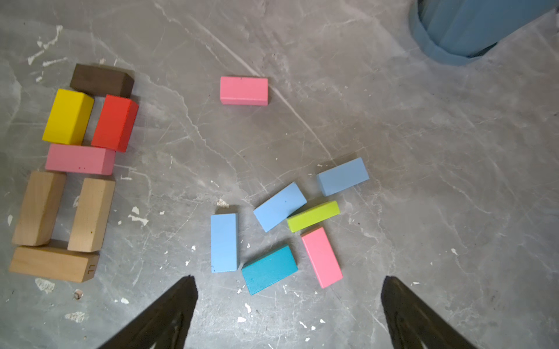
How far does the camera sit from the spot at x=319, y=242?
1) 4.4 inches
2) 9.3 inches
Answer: 2
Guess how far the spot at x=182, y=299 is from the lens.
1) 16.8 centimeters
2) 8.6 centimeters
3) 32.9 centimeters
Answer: 2
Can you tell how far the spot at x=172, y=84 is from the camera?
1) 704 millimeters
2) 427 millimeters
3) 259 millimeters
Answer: 3
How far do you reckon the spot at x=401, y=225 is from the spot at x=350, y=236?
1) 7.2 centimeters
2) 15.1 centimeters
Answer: 1
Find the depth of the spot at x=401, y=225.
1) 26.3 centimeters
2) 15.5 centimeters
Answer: 1
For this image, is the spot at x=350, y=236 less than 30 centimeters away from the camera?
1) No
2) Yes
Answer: 2
